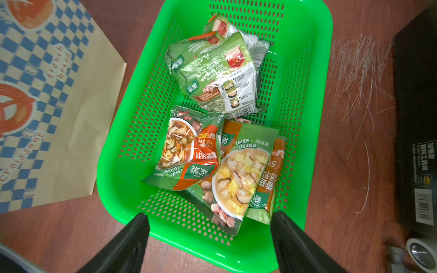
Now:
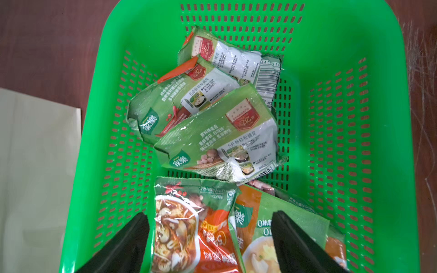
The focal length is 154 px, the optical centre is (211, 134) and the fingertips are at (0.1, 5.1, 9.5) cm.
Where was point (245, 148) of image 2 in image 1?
[234, 83]
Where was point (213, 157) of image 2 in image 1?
[213, 87]
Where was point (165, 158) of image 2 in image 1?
[183, 82]
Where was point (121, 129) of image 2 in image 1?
[159, 66]
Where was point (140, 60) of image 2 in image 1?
[180, 26]
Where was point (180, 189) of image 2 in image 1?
[188, 115]
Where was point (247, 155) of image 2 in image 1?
[235, 92]
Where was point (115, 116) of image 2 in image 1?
[158, 58]
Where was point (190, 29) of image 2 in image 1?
[214, 14]
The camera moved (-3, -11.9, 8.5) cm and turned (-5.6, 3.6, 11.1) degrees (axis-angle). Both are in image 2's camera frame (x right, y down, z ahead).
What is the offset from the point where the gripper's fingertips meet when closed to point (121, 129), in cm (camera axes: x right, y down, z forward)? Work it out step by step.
Match in image 1: (159, 66)
Lens distortion: small, but non-square pixels can throw off triangulation
Depth: about 16.5 cm
Right of the camera = (x - centre x) * depth / focal length = (121 - 211) * 16.5 / 154 = -9.6 cm
Down from the camera = (y - centre y) * depth / focal length = (129 - 134) * 16.5 / 154 = -0.5 cm
From the fingertips = (right, down, depth) - fingertips = (-9.6, -0.5, 16.5) - (0.1, 5.1, 9.5) = (-9.7, -5.6, 7.0) cm
Would the fingertips close on that exact spot? no
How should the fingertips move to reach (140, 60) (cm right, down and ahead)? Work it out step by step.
Match in image 1: (180, 26)
Lens distortion: small, but non-square pixels can throw off triangulation
Depth: about 17.9 cm
Right of the camera: about -8.3 cm
Down from the camera: about -8.1 cm
From the fingertips = (right, down, depth) - fingertips = (-8.3, -8.1, 17.9) - (0.1, 5.1, 9.5) = (-8.4, -13.2, 8.4) cm
Would the fingertips close on that exact spot? no
